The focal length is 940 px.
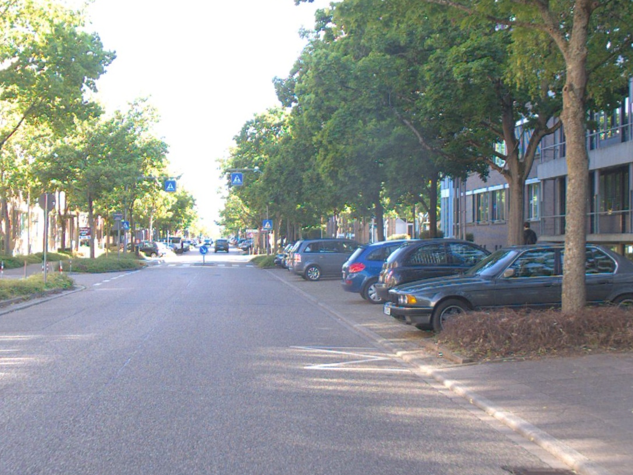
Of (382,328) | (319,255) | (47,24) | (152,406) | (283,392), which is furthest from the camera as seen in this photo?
(319,255)

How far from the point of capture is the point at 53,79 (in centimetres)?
2229

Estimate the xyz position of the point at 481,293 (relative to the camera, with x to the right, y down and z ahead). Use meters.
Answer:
(2.60, 0.84, 15.11)

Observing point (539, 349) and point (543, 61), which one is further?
point (543, 61)

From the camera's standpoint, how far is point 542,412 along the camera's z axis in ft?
28.6

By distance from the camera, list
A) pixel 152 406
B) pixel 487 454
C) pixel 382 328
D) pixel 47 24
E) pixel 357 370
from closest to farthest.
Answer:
pixel 487 454 < pixel 152 406 < pixel 357 370 < pixel 382 328 < pixel 47 24

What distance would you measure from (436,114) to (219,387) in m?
22.0

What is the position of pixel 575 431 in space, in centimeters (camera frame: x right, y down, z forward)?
(211, 151, 788)

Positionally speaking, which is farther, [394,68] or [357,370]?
[394,68]

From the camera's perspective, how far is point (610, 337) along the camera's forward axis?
12112 mm

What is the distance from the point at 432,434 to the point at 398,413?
983 millimetres

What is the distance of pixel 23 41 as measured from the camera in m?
22.3

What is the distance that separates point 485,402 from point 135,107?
223 feet

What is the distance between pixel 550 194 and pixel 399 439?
4850 cm

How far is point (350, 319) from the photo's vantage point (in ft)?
63.0

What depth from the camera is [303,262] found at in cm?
3760

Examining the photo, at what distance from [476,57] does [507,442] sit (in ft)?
68.4

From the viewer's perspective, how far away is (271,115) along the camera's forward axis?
78.6 meters

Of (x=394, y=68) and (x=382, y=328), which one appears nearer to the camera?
(x=382, y=328)

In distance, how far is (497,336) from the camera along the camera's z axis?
1275cm

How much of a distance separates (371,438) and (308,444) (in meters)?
0.55

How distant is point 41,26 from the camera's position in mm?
21886

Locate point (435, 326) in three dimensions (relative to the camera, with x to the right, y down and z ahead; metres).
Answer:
(1.91, 1.37, 15.34)
